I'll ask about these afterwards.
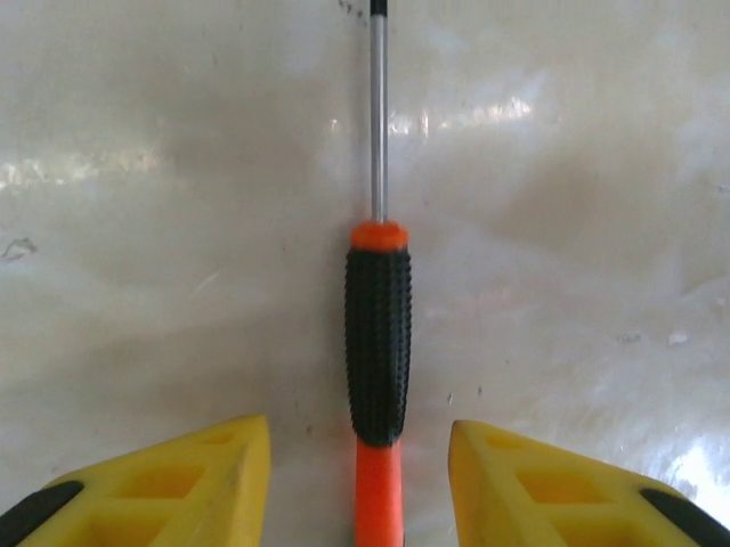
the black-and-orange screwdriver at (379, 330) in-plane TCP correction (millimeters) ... right 3 and up 25
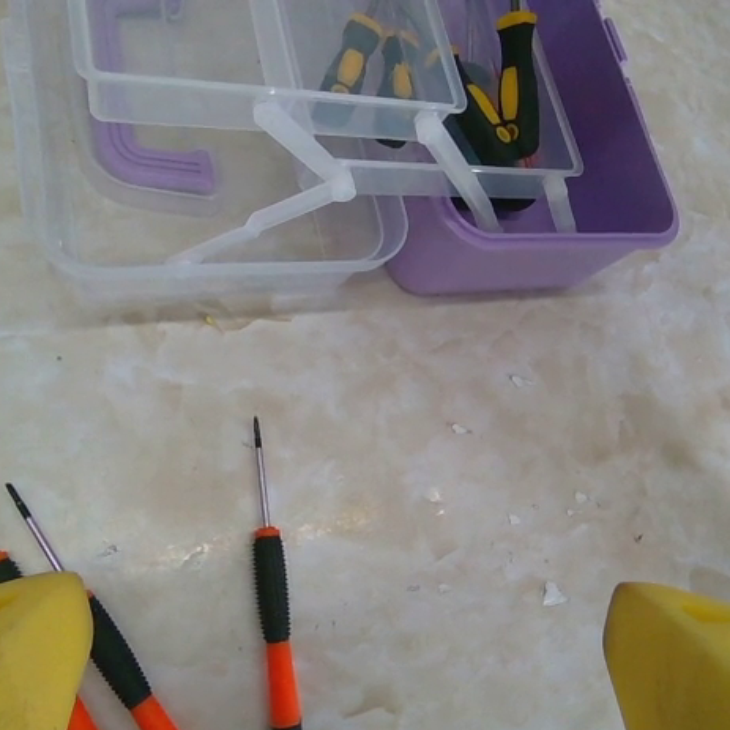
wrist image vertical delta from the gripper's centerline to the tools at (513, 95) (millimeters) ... up 67
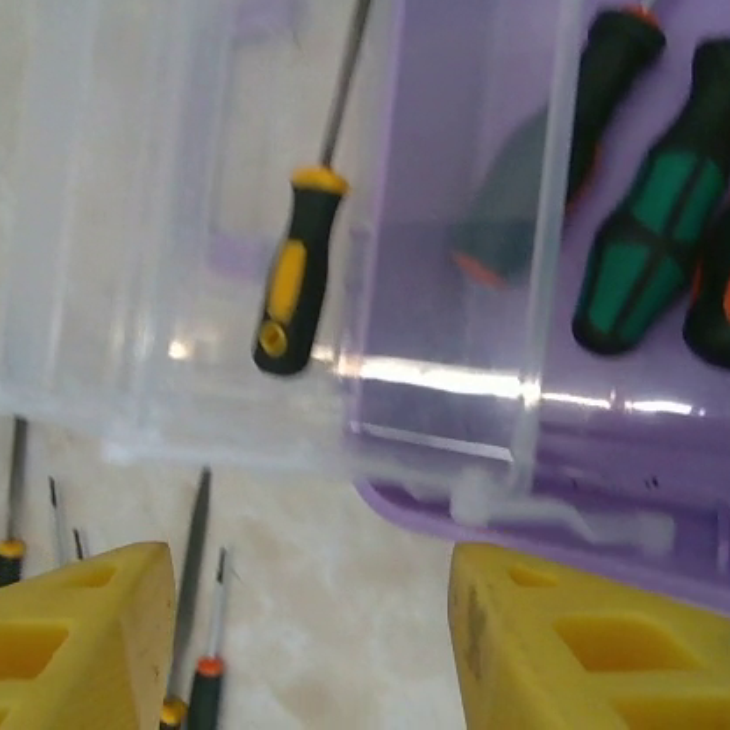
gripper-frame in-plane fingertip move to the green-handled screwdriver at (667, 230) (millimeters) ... right 105 and up 8
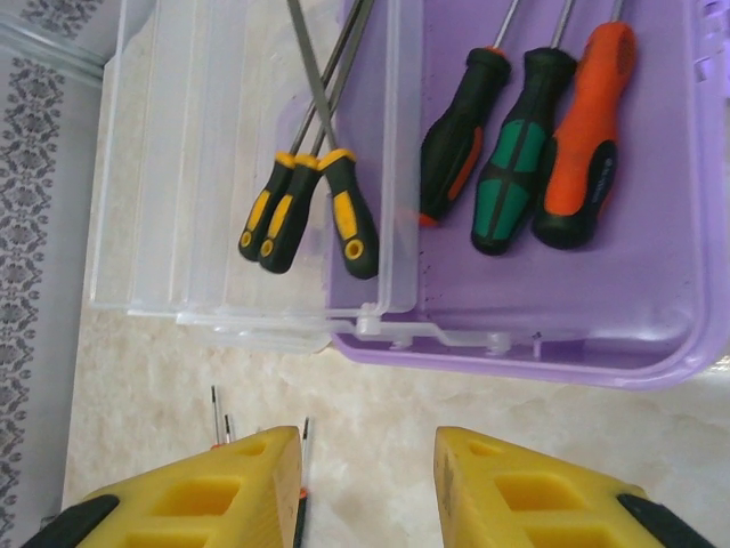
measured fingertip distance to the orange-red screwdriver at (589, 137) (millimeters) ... 165
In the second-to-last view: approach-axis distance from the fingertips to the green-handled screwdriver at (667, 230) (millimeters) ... 122
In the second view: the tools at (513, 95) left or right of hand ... right
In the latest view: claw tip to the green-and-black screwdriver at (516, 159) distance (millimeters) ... 163
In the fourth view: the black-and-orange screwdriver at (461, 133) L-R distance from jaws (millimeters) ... right 50
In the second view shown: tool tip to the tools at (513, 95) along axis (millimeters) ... 242
